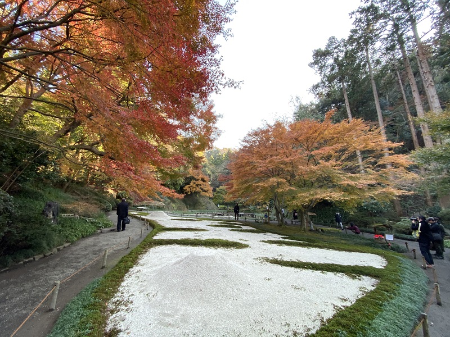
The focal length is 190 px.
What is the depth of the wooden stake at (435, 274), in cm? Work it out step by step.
Edge pixels: (433, 266), (436, 283)
Physical span ≈ 37.3 cm
Apparent span = √((436 - 433)² + (283 - 266)²) = 17 px
Distance = focal length · physical span / apparent span = 190 · 37.3 / 17 = 416.9 cm
